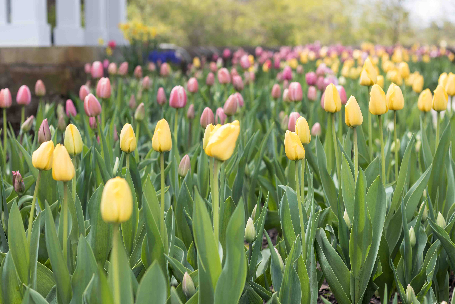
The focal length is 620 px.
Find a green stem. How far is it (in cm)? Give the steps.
Position in the image: (382, 150)
Endpoints: (379, 115), (385, 185)
Apparent span = √((385 − 379)² + (185 − 115)²) = 70 px
Real span ≈ 14.3 cm
Depth = focal length × real span ÷ apparent span = 620 × 14.3 ÷ 70 = 126.7 cm
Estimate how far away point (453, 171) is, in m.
1.40
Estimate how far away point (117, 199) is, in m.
0.84
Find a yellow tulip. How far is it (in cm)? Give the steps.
Position in the image: (116, 201)
Endpoints: (114, 222), (118, 176)
Apparent span = √((118 − 114)² + (222 − 176)²) = 46 px
Real span ≈ 6.3 cm
Depth = focal length × real span ÷ apparent span = 620 × 6.3 ÷ 46 = 84.9 cm
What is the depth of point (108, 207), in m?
0.84
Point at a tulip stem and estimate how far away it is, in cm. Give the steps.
Position in the image: (32, 206)
Endpoints: (29, 246), (40, 170)
Apparent span = √((40 − 29)² + (246 − 170)²) = 77 px
Real span ≈ 13.3 cm
Depth = focal length × real span ÷ apparent span = 620 × 13.3 ÷ 77 = 107.1 cm
